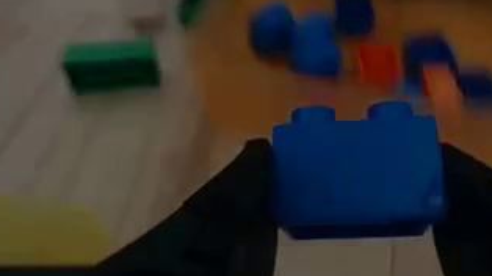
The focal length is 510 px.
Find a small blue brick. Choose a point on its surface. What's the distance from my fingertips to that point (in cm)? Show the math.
Where the fingertips would meet: pixel (360, 169), depth ~ 11.0 cm
Small blue brick: pixel (358, 188), depth ~ 9.2 cm
Ahead = object depth - fingertip depth = 9.2 - 11.0 = -1.8 cm
Right of the fingertips ~ -0.2 cm
Down from the fingertips ~ 0.0 cm
Distance = sqrt(ahead**2 + right**2 + down**2) = sqrt((-1.8)**2 + (-0.2)**2 + 0.0**2) = 1.8 cm
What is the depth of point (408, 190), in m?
0.091
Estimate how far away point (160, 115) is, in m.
0.357
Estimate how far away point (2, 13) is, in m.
0.419
